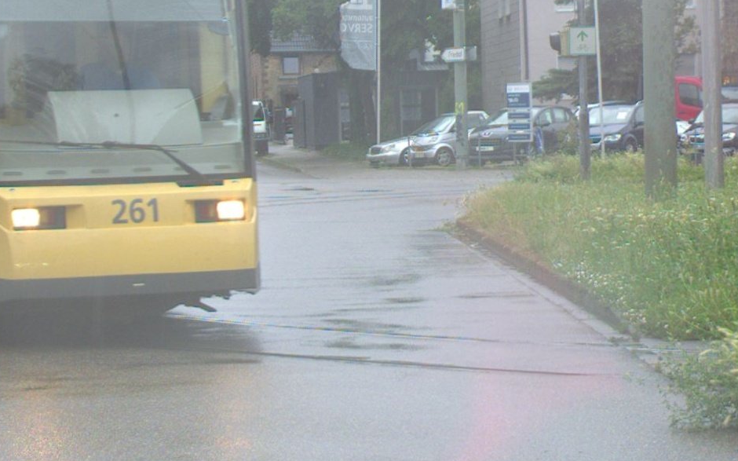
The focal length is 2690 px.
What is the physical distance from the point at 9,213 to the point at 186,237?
1148mm

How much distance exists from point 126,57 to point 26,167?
144cm

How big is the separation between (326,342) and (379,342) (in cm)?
46

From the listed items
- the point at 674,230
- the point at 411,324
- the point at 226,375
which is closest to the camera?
the point at 226,375

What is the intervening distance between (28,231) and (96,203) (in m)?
0.47

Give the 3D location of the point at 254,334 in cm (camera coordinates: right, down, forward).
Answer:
(-78, 70, 1832)

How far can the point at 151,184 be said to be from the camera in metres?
17.6

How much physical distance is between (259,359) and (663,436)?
460 centimetres

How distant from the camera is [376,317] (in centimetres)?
1961

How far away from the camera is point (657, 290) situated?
729 inches

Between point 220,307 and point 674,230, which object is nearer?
point 220,307

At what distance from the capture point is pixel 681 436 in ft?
39.6

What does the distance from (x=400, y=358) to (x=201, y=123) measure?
2.63 metres

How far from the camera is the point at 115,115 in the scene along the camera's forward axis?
58.1 feet

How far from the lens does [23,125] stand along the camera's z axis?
1905 centimetres

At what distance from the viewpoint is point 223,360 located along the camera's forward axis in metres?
16.8

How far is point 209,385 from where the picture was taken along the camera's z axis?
48.5ft

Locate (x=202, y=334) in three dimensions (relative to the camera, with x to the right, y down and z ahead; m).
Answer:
(-1.13, 0.70, 18.29)

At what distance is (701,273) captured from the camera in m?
18.5

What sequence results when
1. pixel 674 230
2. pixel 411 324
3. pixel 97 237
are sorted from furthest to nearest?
pixel 674 230, pixel 411 324, pixel 97 237

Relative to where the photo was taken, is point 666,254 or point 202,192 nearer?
point 202,192

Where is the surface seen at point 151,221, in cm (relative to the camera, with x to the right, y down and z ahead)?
(-140, -5, 1733)

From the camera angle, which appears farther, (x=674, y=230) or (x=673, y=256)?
(x=674, y=230)
